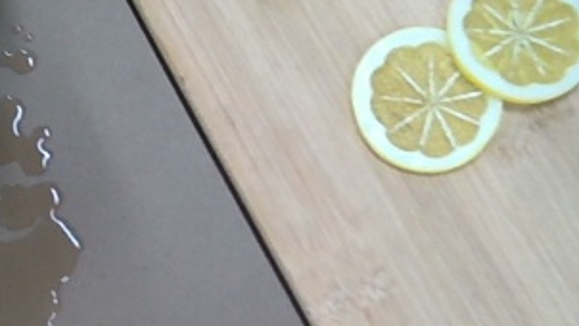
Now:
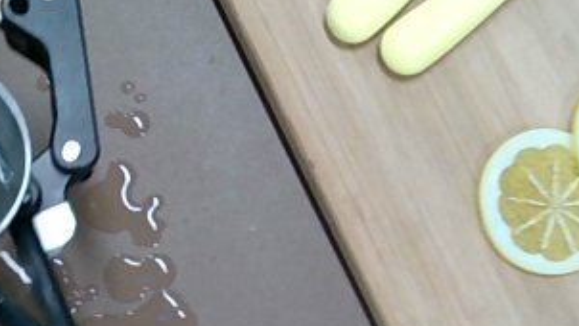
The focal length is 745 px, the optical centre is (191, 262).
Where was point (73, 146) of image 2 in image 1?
moved
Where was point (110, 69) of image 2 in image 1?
[1, 13]
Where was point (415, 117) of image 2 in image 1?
[284, 27]
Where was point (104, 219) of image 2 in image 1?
out of view
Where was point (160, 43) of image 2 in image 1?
out of view
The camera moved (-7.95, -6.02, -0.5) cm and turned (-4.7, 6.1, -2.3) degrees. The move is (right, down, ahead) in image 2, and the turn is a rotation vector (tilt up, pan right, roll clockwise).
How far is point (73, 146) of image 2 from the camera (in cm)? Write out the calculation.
Same point in image 1: it moved, so can't triangulate
Depth by eye ≈ 19.0 cm
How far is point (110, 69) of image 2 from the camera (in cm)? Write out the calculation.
Same point in image 1: (1, 13)
Lens distortion: small
Without the rotation = (1, 13) rotated by (4.7, -6.1, 2.3) degrees = (-82, -77)
Parallax in x = -82 − 110 = -192 px
Pixels from centre = -82 − 191 = -273 px
Depth = (focal length × move right − pixels from centre × move ahead) / parallax = (745 × (-7.95) − (-273) × (-0.5)) / (-192) = (-5922.75 − 136.5) / (-192) = -6059.25 / (-192) = 31.6 cm
